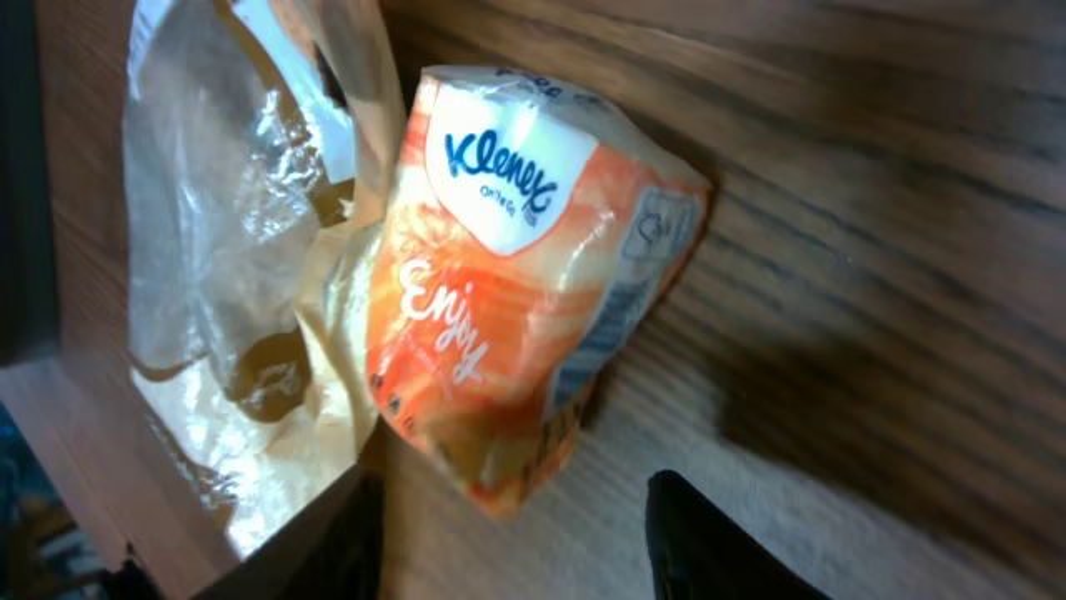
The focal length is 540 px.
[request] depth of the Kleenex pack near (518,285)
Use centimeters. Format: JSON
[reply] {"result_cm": 9.3}
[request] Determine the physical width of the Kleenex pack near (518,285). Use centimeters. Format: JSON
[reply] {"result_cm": 5.2}
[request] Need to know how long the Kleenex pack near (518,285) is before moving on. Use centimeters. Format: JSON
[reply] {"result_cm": 7.7}
